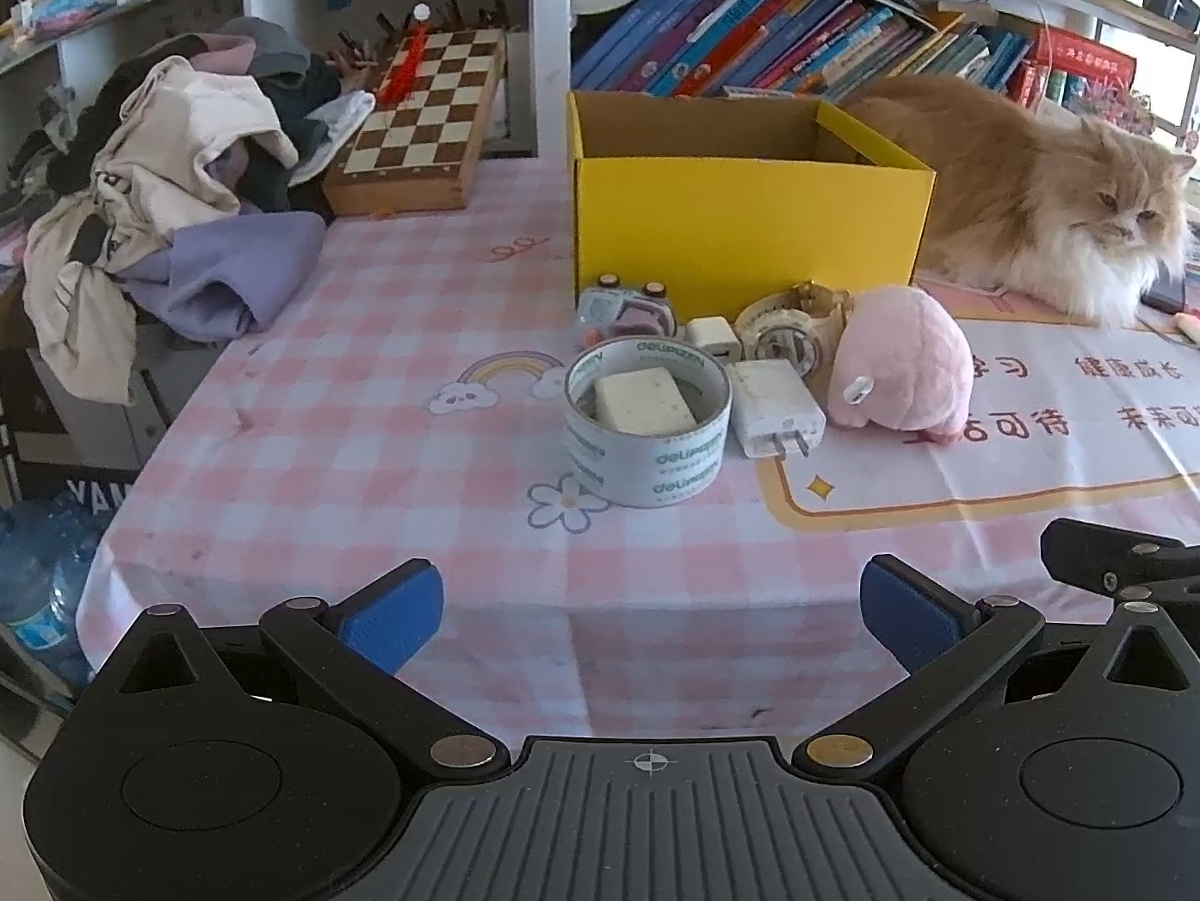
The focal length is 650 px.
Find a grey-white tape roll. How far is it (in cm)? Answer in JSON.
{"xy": [644, 472], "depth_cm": 29.0}
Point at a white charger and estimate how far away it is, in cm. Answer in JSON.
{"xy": [778, 421], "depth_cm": 32.3}
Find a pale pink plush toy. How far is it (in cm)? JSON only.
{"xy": [902, 367], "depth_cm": 30.8}
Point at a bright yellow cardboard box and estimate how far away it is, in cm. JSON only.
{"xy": [720, 200], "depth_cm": 37.4}
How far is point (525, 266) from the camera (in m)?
0.490
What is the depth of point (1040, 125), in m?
0.489
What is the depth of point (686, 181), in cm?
36.4
